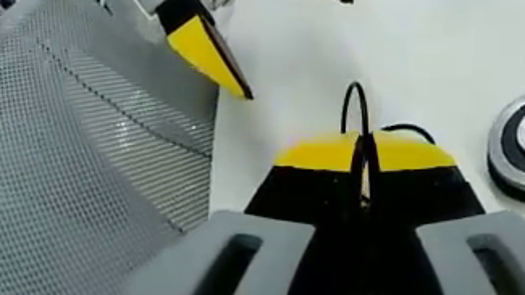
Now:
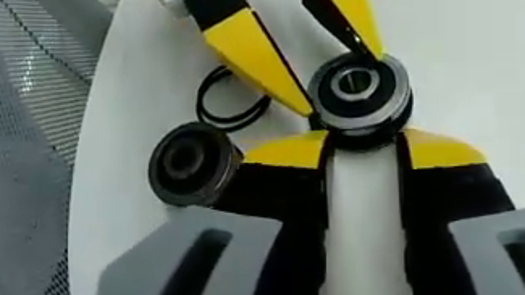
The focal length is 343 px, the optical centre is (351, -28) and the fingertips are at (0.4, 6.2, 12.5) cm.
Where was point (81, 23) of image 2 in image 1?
[179, 92]
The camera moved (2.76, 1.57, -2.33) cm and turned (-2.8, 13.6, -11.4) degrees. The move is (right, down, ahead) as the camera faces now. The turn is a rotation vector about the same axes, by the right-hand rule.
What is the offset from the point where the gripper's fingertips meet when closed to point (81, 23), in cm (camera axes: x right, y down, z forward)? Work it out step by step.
Same point in image 1: (179, 92)
Lens distortion: too large to triangulate
Estimated depth ≈ 23.1 cm
Right of the camera ≈ -23.9 cm
Down from the camera ≈ 4.5 cm
Offset = (right, down, depth) - fingertips = (-23.9, 4.5, 23.1) - (0.4, 6.2, 12.5) = (-24.3, -1.7, 10.6) cm
Is that point where the fingertips would close? no
